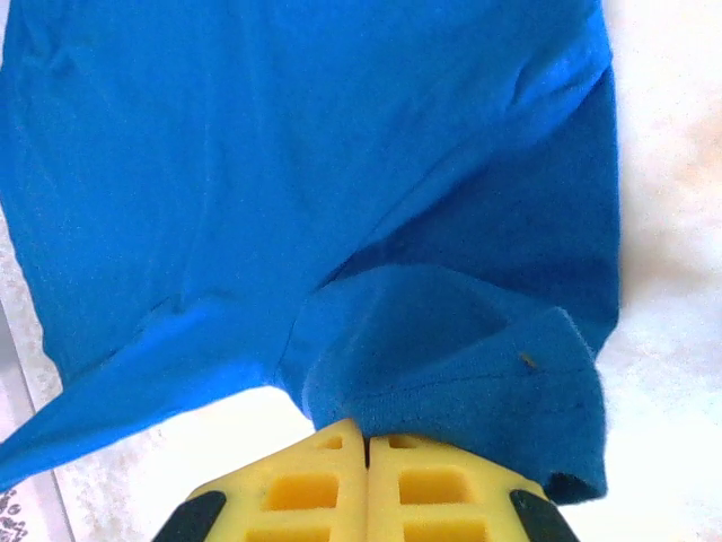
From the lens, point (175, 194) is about 30.2 centimetres away.
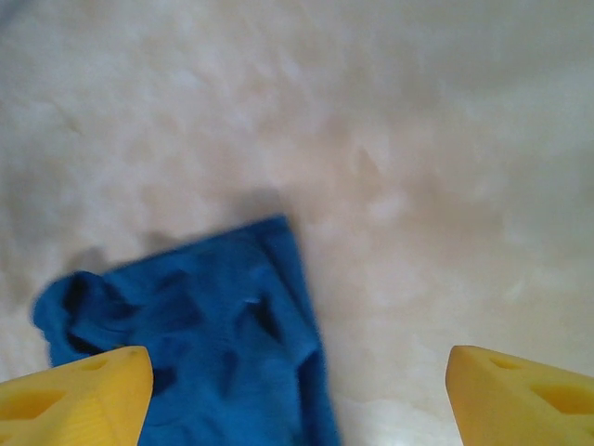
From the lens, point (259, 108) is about 18.0 centimetres away.
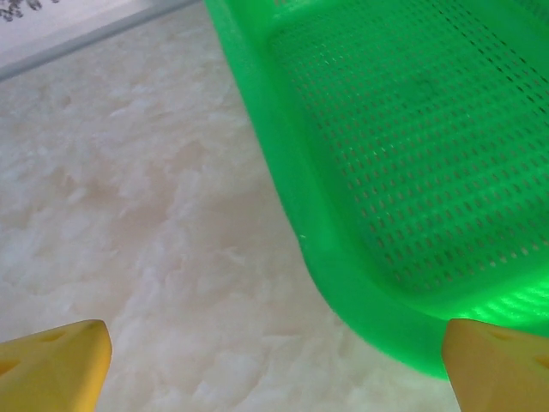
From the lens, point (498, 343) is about 7.4 centimetres away.
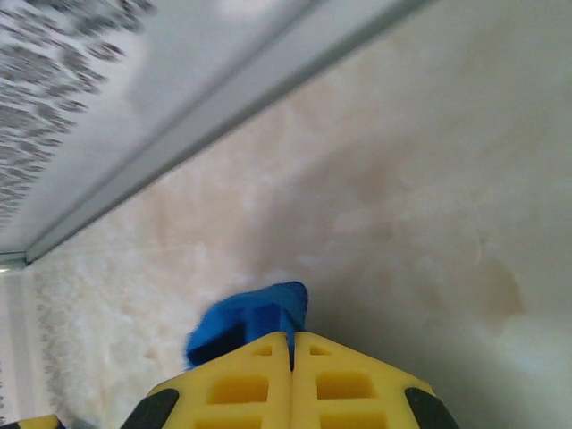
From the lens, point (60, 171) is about 29.9 centimetres away.
